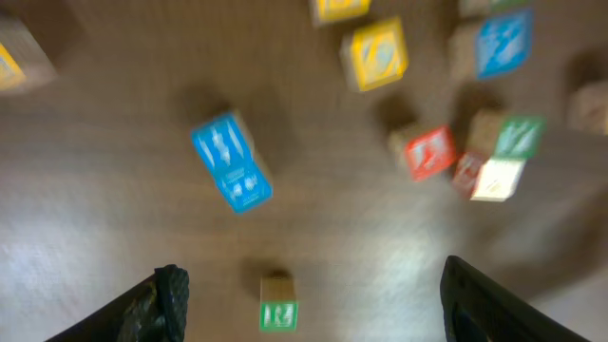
1. From the wrist camera view, is the blue block at (224, 150) on the gripper's left side? Yes or no?
yes
2. How far must you still advance to be level with the blue block at (224, 150), in centimeters?
10.7cm
